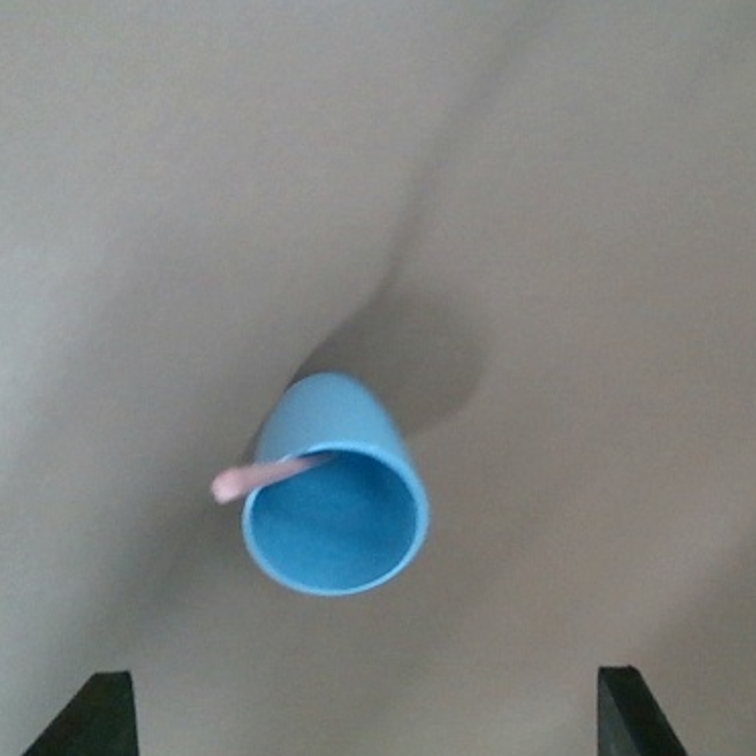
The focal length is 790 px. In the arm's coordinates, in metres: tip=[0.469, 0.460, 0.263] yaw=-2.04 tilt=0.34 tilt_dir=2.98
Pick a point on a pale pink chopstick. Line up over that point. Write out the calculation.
Pale pink chopstick: pixel (264, 475)
Where the gripper would land: (337, 293)
Error right in the image ~ -0.032 m
Error up in the image ~ -0.024 m
Image right, in the arm's axes = (cos(yaw), sin(yaw)) = (cos(-2.04), sin(-2.04)) = (-0.452, -0.892)
Image up, in the arm's axes = (-sin(yaw), cos(yaw)) = (0.892, -0.452)
Move = error right * image right + error up * image up = -0.032 * (-0.452, -0.892) + (-0.024) * (0.892, -0.452) = (-0.007, 0.039) m
Goal = tip + move = (0.469, 0.460) + (-0.007, 0.039) = (0.462, 0.499) m
Length of the move = sqrt((-0.007)**2 + 0.039**2) = 0.040 m
Lined up before moving (within 0.02 m)? 0.040 >= 0.02, so no
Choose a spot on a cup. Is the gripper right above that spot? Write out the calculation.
Cup: pixel (337, 530)
Where the gripper would land: (337, 293)
Error right in the image ~ -0.007 m
Error up in the image ~ -0.102 m
Image right, in the arm's axes = (cos(yaw), sin(yaw)) = (cos(-2.04), sin(-2.04)) = (-0.452, -0.892)
Image up, in the arm's axes = (-sin(yaw), cos(yaw)) = (0.892, -0.452)
Move = error right * image right + error up * image up = -0.007 * (-0.452, -0.892) + (-0.102) * (0.892, -0.452) = (-0.088, 0.052) m
Goal = tip + move = (0.469, 0.460) + (-0.088, 0.052) = (0.381, 0.512) m
Length of the move = sqrt((-0.088)**2 + 0.052**2) = 0.102 m
Lined up (within 0.02 m)? 0.102 >= 0.02, so no
